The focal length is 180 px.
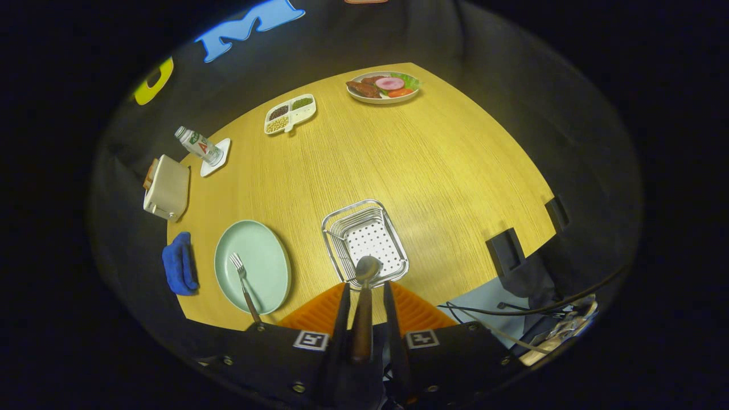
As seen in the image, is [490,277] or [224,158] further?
[224,158]

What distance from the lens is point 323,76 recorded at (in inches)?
20.13

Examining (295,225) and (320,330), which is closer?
(320,330)

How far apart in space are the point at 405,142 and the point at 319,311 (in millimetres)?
366

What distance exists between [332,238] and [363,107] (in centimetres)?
38.7

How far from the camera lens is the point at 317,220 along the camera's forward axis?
31.6cm

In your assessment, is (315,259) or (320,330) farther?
(315,259)

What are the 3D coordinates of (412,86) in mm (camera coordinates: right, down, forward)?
(125, -406, 408)

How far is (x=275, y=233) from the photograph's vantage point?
1.034ft

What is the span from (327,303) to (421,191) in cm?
26.4

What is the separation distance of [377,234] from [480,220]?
0.19 m

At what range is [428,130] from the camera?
363 mm

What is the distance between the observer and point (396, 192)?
31.9 cm

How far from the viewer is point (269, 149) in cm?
40.1

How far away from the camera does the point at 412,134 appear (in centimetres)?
36.4

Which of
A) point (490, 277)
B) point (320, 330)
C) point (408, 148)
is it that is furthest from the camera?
point (408, 148)

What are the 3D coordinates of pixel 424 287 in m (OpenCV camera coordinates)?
(0.086, 0.144, 0.256)

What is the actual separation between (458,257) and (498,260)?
0.246 ft

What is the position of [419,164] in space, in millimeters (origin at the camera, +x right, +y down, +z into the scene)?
(95, -96, 334)

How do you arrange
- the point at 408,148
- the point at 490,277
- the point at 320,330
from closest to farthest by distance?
1. the point at 320,330
2. the point at 490,277
3. the point at 408,148

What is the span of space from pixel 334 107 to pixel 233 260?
0.50 meters

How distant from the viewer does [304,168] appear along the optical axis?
14.26 inches

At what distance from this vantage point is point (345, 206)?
0.32 m
